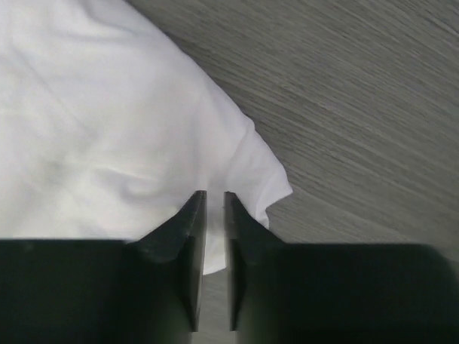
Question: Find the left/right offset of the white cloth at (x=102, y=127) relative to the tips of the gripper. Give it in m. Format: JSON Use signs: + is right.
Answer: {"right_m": -0.053}

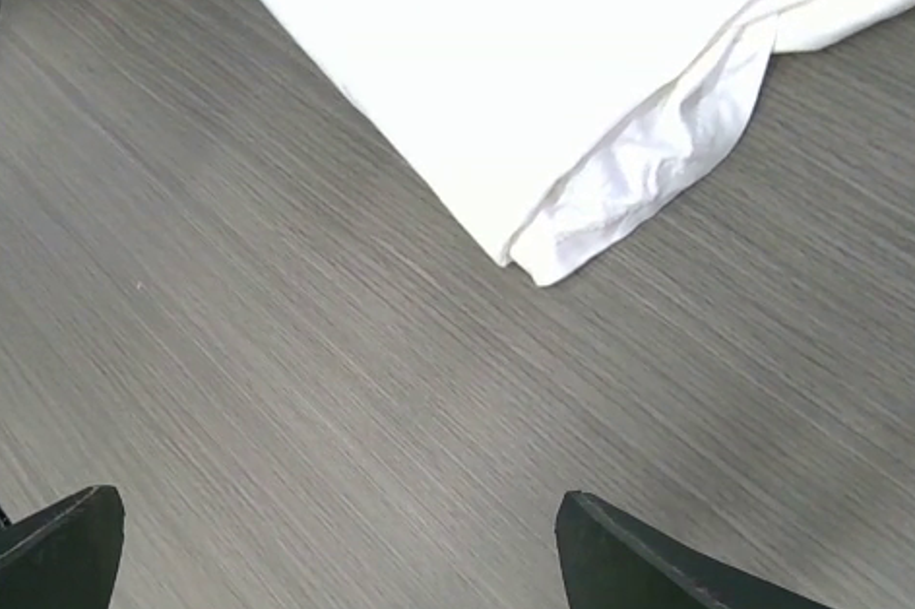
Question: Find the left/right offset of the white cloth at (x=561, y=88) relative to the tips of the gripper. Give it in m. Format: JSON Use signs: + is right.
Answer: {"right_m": 0.082}

